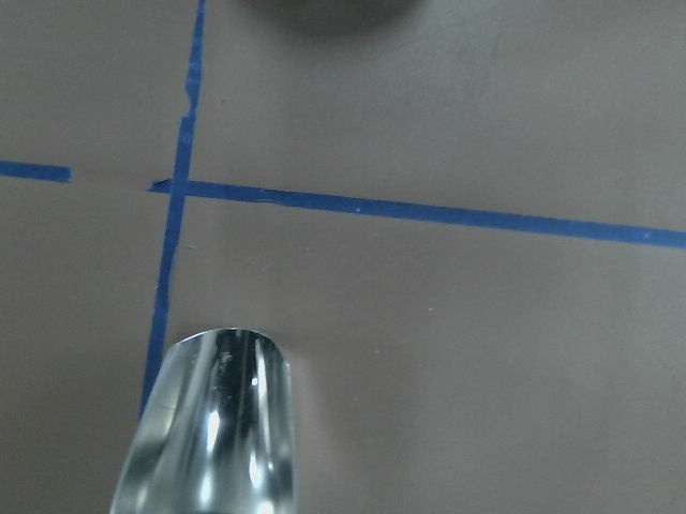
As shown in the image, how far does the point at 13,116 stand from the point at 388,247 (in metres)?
0.260

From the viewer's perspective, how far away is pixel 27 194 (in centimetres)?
32.0

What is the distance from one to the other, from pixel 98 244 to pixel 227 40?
0.155 metres

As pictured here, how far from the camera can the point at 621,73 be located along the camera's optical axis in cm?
30.0

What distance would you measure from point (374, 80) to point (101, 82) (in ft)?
0.581

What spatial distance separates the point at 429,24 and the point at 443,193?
107 millimetres

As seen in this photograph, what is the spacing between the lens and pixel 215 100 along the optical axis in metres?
0.315

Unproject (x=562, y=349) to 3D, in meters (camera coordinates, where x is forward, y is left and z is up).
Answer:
(0.292, -0.129, -0.056)

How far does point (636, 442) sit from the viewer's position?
0.287m

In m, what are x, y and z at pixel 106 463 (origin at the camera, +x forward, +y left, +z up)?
(0.306, 0.147, -0.129)

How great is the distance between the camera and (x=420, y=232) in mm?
302

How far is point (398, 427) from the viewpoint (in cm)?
29.5

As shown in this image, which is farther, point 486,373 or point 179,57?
point 179,57

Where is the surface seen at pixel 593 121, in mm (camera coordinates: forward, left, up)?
(299, -150, 81)

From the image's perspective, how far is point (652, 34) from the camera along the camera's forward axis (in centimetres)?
30.0

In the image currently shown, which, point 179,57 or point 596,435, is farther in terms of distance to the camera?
point 179,57

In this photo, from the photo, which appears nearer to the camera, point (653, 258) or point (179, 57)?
point (653, 258)

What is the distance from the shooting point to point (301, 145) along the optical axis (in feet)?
1.016

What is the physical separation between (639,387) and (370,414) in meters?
0.158

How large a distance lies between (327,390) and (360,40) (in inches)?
8.59

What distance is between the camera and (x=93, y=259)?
31.4cm
